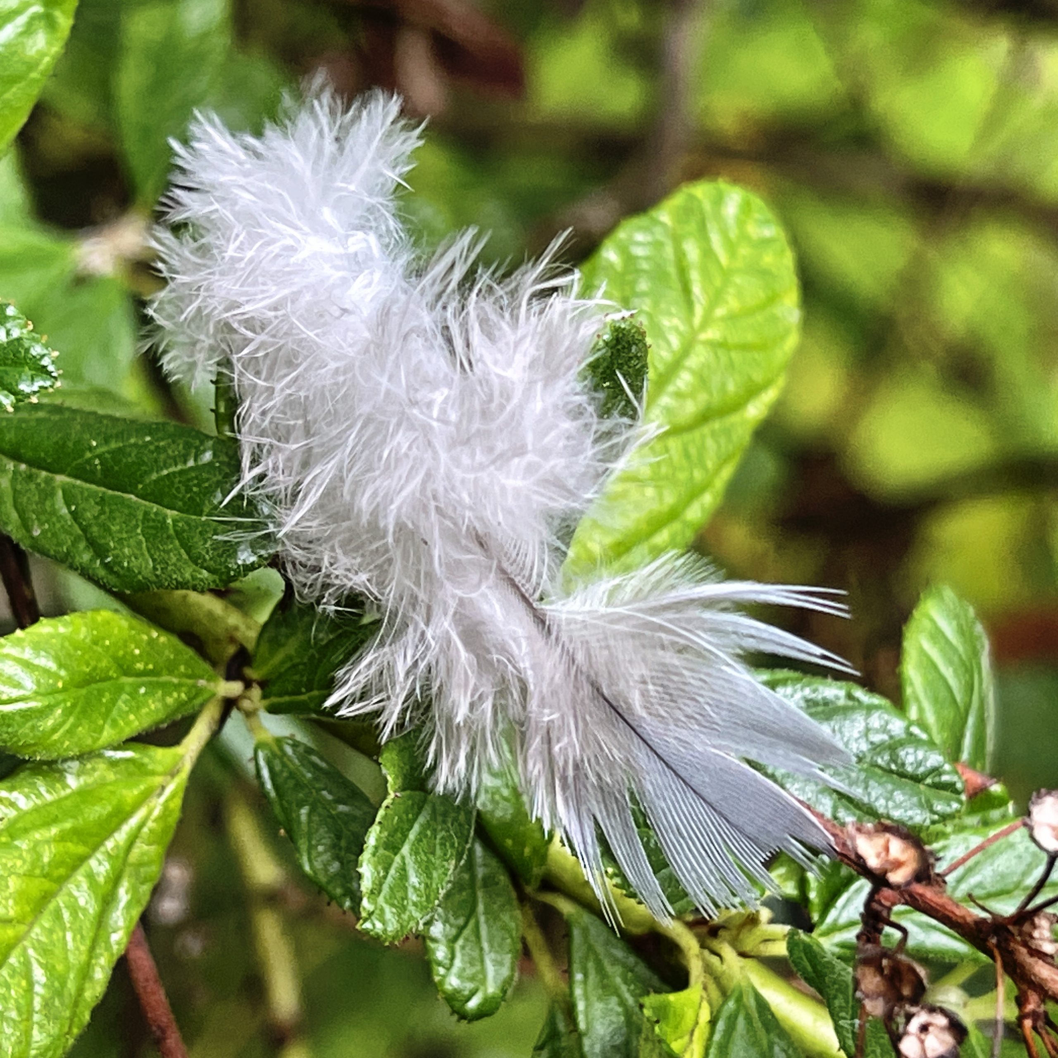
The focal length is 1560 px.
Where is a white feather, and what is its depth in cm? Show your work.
Pixel: (469, 501)
Endpoints: (196, 127), (748, 895)
Size in pixels = √((748 - 196)² + (895 - 127)²) = 946 px
Actual size ≈ 5.3 cm
Distance = focal length × actual size / size in pixels = 1560 × 5.3 / 946 = 8.7 cm
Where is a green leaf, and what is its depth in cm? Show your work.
Pixel: (692, 361)
Endpoints: (638, 567), (730, 186)
Size in pixels = √((730 - 638)² + (567 - 186)²) = 392 px
Actual size ≈ 2.5 cm
Distance = focal length × actual size / size in pixels = 1560 × 2.5 / 392 = 9.9 cm
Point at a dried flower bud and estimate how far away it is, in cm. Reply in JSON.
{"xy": [892, 853], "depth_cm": 7.5}
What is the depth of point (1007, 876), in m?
0.091
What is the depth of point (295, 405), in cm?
8.7
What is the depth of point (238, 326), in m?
0.087
